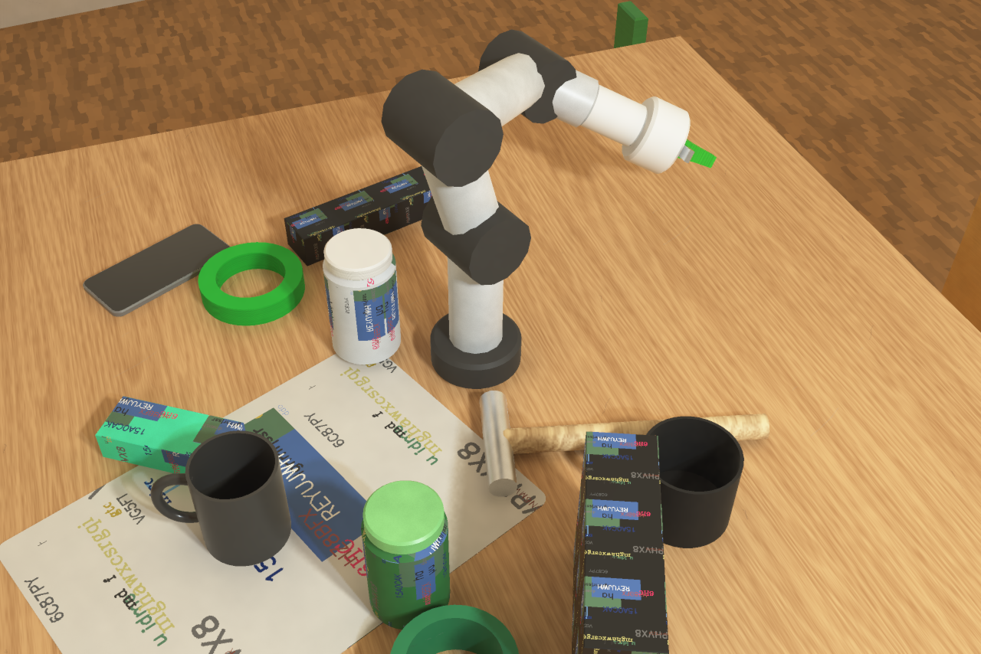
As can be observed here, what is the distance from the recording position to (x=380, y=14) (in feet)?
11.250

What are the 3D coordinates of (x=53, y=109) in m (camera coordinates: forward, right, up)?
(3.017, -1.214, 0.605)

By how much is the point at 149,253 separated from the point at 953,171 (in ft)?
7.474

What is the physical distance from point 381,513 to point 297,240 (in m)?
0.483

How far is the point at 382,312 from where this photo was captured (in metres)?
1.080

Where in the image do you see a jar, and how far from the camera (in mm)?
[362,295], 1055 mm

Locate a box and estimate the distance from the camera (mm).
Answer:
[157, 433], 1014 mm

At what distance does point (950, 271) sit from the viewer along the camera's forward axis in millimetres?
1902

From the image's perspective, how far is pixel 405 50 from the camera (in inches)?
128.72

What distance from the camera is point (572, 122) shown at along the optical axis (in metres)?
1.149

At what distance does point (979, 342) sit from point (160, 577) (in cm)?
86.1

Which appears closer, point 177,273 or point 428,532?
point 428,532

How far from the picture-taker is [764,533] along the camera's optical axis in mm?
979

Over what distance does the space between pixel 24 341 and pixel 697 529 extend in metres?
0.722

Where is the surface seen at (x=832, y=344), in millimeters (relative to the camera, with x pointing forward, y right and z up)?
(1158, 364, -18)

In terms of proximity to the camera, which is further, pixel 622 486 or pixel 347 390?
pixel 347 390

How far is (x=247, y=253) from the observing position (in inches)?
48.15

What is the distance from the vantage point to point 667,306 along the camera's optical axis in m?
1.199

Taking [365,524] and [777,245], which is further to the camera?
[777,245]
